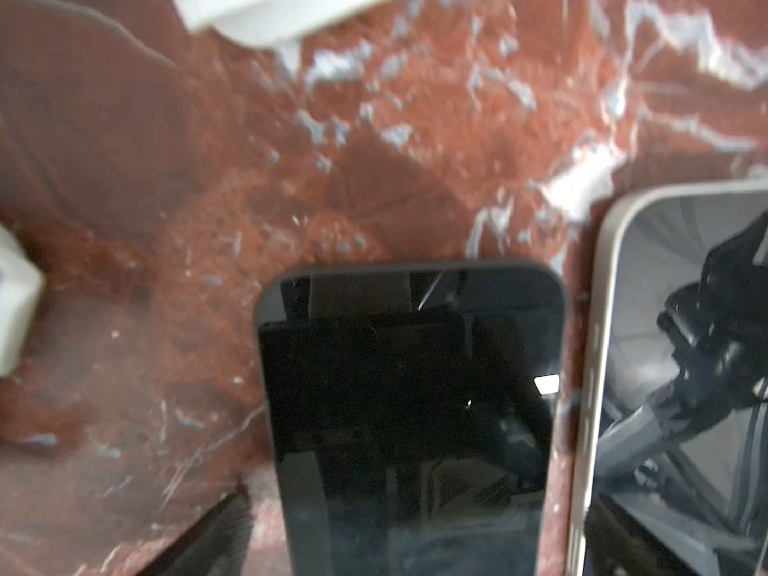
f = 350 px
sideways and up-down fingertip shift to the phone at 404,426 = 0.3 cm left, then 2.3 cm up
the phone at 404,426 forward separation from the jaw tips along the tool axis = 0.6 cm
